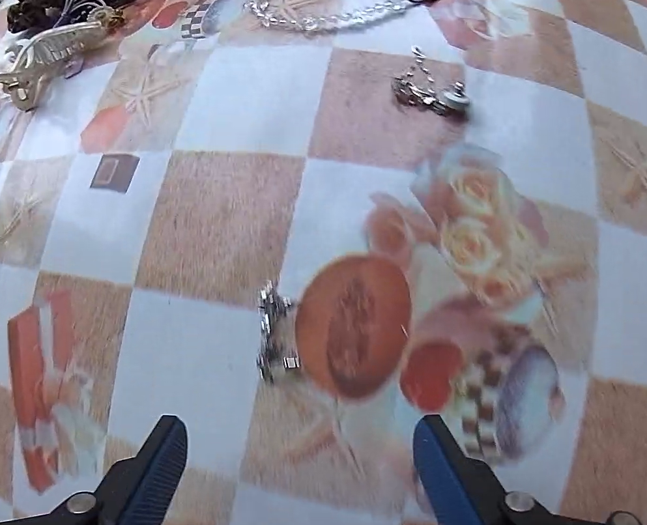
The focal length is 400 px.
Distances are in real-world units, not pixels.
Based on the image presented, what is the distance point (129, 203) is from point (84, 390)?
0.292 ft

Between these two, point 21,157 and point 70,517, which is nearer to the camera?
point 70,517

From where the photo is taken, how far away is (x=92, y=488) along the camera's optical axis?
138 millimetres

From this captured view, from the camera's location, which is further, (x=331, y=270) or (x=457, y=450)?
(x=331, y=270)

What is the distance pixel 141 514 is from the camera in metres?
0.067

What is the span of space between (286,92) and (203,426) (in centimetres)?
15.0

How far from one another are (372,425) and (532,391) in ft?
0.207

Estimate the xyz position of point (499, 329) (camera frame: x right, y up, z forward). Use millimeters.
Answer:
(66, -23, 138)

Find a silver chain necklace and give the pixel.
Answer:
(343, 3)

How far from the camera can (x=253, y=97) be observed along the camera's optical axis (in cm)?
17.8

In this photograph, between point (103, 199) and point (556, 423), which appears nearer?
point (556, 423)

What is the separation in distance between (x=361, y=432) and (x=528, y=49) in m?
0.203

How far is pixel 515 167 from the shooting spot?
0.506 ft

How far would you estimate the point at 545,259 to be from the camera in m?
0.143

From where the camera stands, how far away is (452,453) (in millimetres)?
88

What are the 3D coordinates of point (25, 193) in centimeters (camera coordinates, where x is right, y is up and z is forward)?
(-17.1, 4.7, 18.5)

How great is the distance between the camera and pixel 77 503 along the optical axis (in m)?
0.061

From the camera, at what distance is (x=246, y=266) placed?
0.156 m
